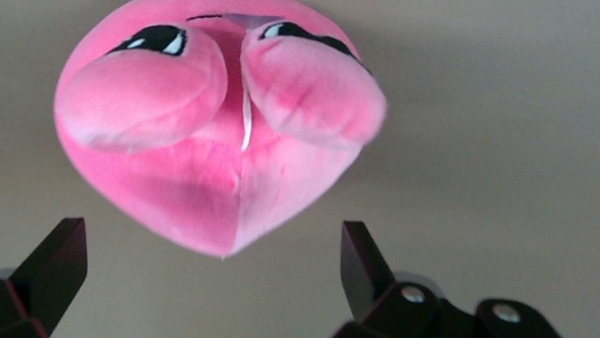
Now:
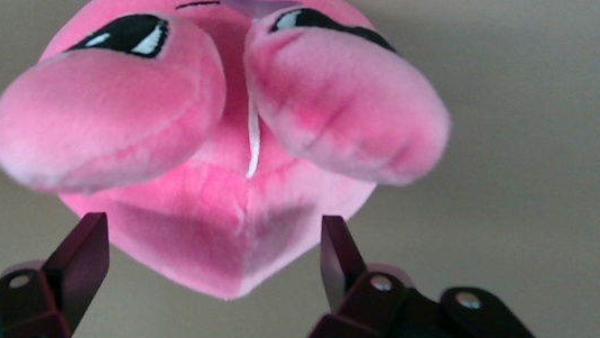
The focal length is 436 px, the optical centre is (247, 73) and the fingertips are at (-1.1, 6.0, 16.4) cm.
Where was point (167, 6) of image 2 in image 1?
[180, 18]
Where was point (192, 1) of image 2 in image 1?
[199, 15]
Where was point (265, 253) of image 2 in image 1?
[254, 212]
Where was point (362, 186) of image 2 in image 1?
[335, 163]
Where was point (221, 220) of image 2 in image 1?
[221, 184]
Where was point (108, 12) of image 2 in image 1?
[131, 23]
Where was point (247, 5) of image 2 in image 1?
[243, 18]
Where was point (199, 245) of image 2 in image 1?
[202, 206]
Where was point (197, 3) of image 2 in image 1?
[204, 16]
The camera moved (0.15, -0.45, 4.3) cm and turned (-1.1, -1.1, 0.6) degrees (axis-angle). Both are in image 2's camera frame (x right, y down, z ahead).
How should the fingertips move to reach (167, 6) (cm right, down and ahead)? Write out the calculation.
Match in image 1: (180, 18)
Lens distortion: small
With the camera's turn undone = (180, 18) rotated by (1.1, 1.1, -0.6) degrees = (188, 10)
Disparity in x = 188 - 167 = 21 px
Pixels from centre = 188 - 247 = -59 px
Depth = (focal length * move right - pixels from centre * move ahead) / disparity = (436 * 0.15 - (-59) * 4.3) / 21 = (65.4 - (-253.7)) / 21 = 319.1 / 21 = 15.2 cm
Right of the camera = (x - centre x) * depth / focal length = (167 - 247) * 15.2 / 436 = -2.8 cm
Down from the camera = (y - centre y) * depth / focal length = (6 - 73) * 15.2 / 436 = -2.3 cm
From the fingertips = (right, down, depth) - fingertips = (-2.8, -2.3, 15.2) - (-1.1, 6.0, 16.4) = (-1.7, -8.3, -1.2) cm
Would closing now pinch that exact spot? no
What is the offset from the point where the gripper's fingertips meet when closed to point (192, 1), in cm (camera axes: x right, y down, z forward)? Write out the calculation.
Match in image 1: (199, 15)
Lens distortion: small
With the camera's turn undone = (199, 15) rotated by (1.1, 1.1, -0.6) degrees = (207, 7)
Disparity in x = 207 - 192 = 15 px
Pixels from centre = 207 - 247 = -40 px
Depth = (focal length * move right - pixels from centre * move ahead) / disparity = (436 * 0.15 - (-40) * 4.3) / 15 = (65.4 - (-172)) / 15 = 237.4 / 15 = 15.8 cm
Right of the camera = (x - centre x) * depth / focal length = (192 - 247) * 15.8 / 436 = -2.0 cm
Down from the camera = (y - centre y) * depth / focal length = (1 - 73) * 15.8 / 436 = -2.6 cm
From the fingertips = (right, down, depth) - fingertips = (-2.0, -2.6, 15.8) - (-1.1, 6.0, 16.4) = (-0.9, -8.6, -0.6) cm
Would closing now pinch that exact spot? no
